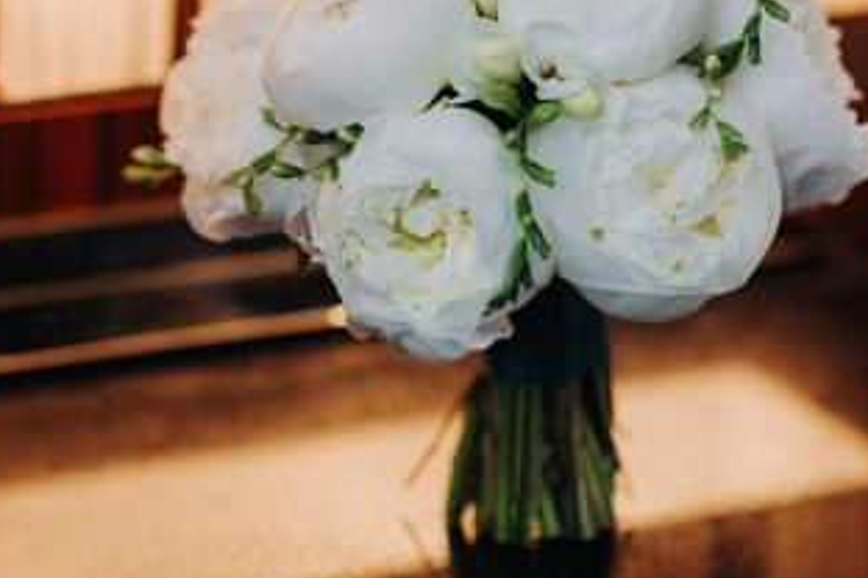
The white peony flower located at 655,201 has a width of 9 cm.
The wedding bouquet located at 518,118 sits 125 cm from the camera.
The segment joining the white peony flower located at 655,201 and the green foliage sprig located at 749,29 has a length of 7 cm.
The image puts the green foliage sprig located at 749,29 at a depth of 124 cm.
